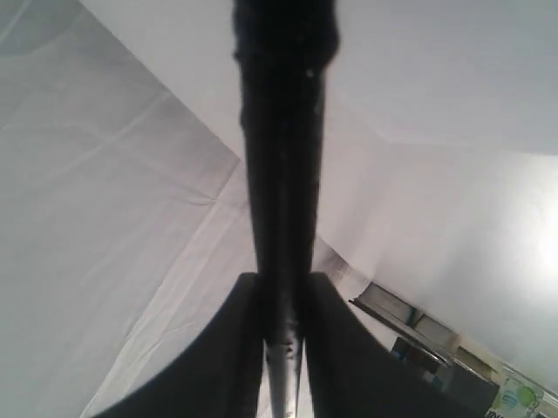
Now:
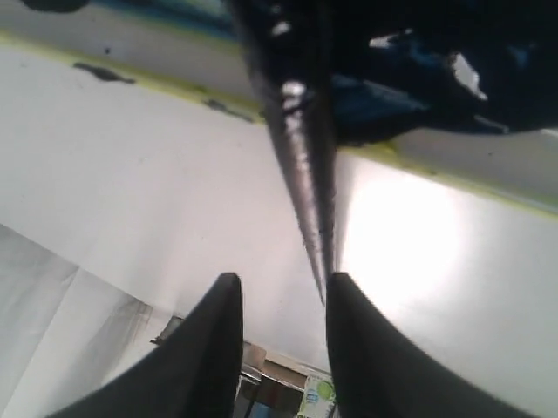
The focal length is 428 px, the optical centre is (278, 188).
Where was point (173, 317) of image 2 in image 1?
[372, 284]
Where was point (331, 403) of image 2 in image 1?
[530, 410]
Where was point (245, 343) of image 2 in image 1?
[447, 330]
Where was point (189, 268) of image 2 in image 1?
[507, 305]
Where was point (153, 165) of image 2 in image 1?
out of view
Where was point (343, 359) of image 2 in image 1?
on the gripper
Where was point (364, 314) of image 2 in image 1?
on the gripper
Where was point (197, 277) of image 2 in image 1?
[502, 309]
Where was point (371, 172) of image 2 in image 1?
out of view
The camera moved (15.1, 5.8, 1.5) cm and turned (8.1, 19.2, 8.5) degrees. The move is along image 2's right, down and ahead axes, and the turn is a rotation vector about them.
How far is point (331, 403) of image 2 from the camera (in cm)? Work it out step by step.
Match in image 1: (530, 410)
Lens distortion: small
Without the rotation = (530, 410) rotated by (-8.1, -19.2, -8.5) degrees = (406, 427)
Disparity in x = 406 - 331 = 75 px
Pixels from centre = 406 - 278 = 128 px
Depth = (focal length · move right - pixels from centre · move ahead) / disparity = (428 · 15.1 - 128 · 1.5) / 75 = (6462.8 - 192) / 75 = 6270.8 / 75 = 83.6 cm
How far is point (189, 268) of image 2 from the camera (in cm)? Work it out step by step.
Match in image 1: (507, 305)
Lens distortion: small
Without the rotation = (507, 305) rotated by (-8.1, -19.2, -8.5) degrees = (369, 332)
Disparity in x = 369 - 189 = 180 px
Pixels from centre = 369 - 278 = 91 px
Depth = (focal length · move right - pixels from centre · move ahead) / disparity = (428 · 15.1 - 91 · 1.5) / 180 = (6462.8 - 136.5) / 180 = 6326.3 / 180 = 35.1 cm
